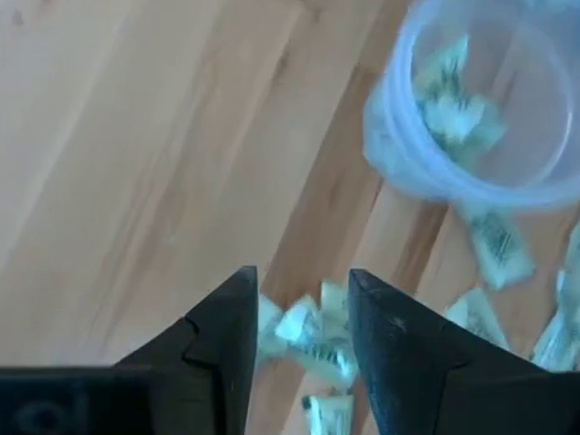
Tell me if the pale green sachet at pixel (507,267) is further right than the fingers. Answer in JSON. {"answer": true}
Tell me how far into the scene the pale green sachet at pixel (507,267) sits, measured from the camera. [centimeters] Answer in JSON. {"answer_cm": 24.5}
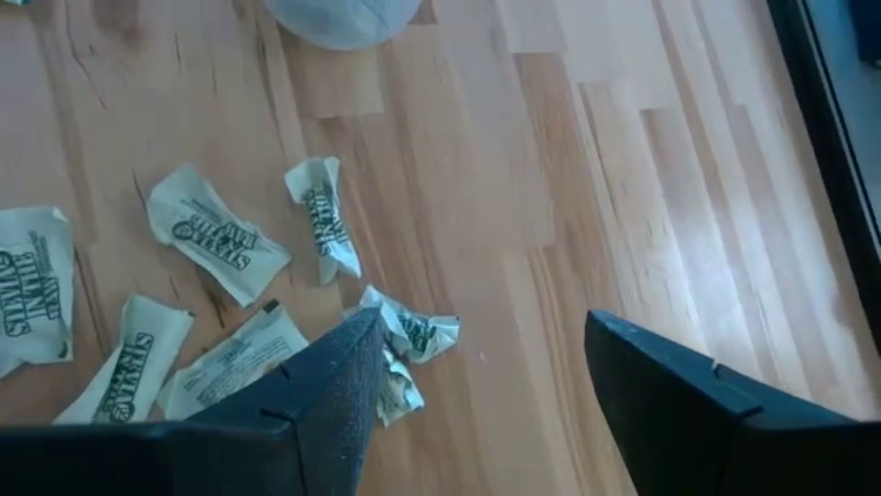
Tell me if the pale green sachet at pixel (194,225) is further right than the fingers. Answer in JSON. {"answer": false}
Tell me how far into the scene the pale green sachet at pixel (194,225) sits, measured from the camera. [centimeters] Answer in JSON. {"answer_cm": 18.7}
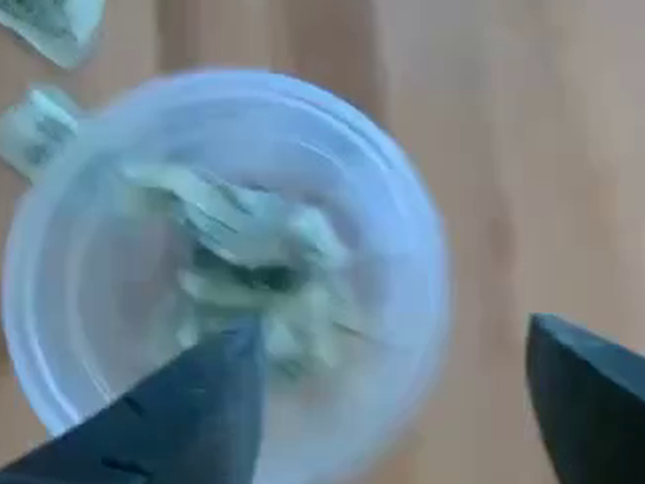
Tell me if the pale green sachet at pixel (46,4) is further right than the fingers. Answer in JSON. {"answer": false}
Tell me how far into the scene the pale green sachet at pixel (46,4) sits, measured from the camera. [centimeters] Answer in JSON. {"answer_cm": 24.8}
